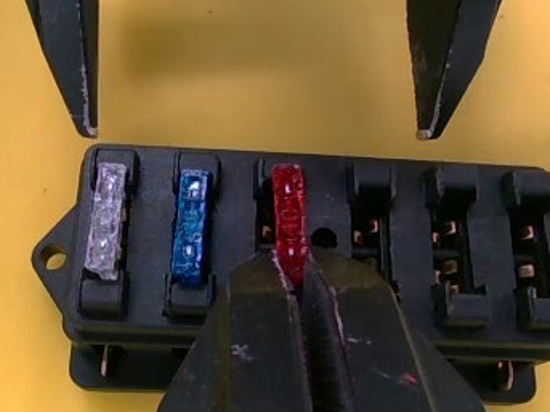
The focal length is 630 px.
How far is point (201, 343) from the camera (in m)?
0.075
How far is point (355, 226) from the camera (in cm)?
12.0
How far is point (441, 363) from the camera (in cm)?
7.0
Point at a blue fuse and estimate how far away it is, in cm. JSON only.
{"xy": [191, 209], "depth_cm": 11.4}
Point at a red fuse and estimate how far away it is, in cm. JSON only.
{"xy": [287, 177], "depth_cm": 11.4}
